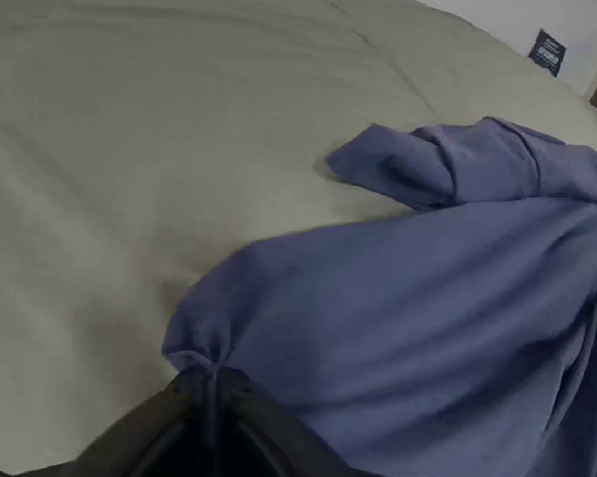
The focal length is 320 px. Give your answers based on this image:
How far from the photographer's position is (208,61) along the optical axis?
22.6 cm

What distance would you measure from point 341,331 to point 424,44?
0.441 metres

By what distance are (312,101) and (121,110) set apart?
13.6 centimetres

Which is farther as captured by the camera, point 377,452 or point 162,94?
point 162,94

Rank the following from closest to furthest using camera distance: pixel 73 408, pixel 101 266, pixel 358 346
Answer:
pixel 73 408 < pixel 101 266 < pixel 358 346

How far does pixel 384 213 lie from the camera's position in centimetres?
18.1

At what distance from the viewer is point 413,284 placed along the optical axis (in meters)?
0.162

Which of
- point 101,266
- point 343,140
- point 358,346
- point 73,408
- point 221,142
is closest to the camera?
point 73,408

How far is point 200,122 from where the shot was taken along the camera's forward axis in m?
0.183

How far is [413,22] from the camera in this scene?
47.2cm

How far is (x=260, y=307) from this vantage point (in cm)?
13.7

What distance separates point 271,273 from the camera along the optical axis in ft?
0.469

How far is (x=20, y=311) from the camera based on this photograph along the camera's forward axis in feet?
0.331

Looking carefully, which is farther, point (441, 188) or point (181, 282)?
point (441, 188)

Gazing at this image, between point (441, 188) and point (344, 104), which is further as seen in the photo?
point (344, 104)

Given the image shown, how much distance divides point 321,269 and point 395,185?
7.9 cm

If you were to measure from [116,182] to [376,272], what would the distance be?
144 mm

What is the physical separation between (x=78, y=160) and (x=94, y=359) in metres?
0.117

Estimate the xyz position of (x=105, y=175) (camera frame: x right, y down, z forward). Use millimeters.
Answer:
(-104, -36, 148)

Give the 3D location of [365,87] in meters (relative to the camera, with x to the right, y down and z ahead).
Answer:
(0.064, -0.128, 0.254)

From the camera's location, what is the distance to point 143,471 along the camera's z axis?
5.1 centimetres

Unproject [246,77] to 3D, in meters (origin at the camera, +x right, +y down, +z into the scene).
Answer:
(-0.034, -0.124, 0.221)

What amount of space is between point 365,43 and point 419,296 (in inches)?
11.64
